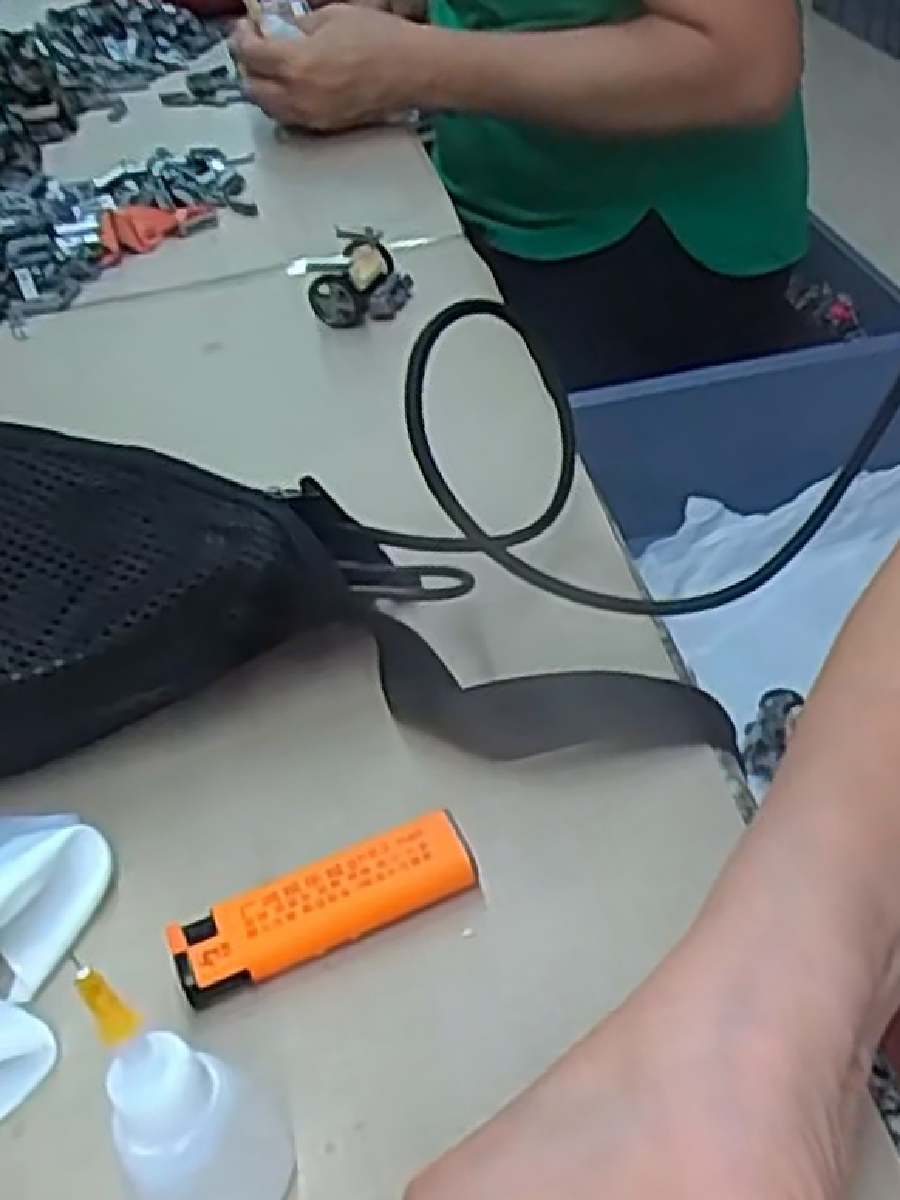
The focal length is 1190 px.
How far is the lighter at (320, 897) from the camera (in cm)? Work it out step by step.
Edges: (175, 971), (466, 846)
Actual size ≈ 8.5 cm
Size in the image = sqrt((466 - 175)^2 + (971 - 846)^2) = 317 px
Distance from the camera = focal length * actual size / size in the image = 1190 * 8.5 / 317 = 31.9 cm
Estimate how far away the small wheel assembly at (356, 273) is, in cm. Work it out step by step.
Edges: (308, 283), (413, 283)
Actual size ≈ 5.5 cm
Size in the image = 413 - 308 = 105 px
Distance from the camera = focal length * actual size / size in the image = 1190 * 5.5 / 105 = 62.3 cm
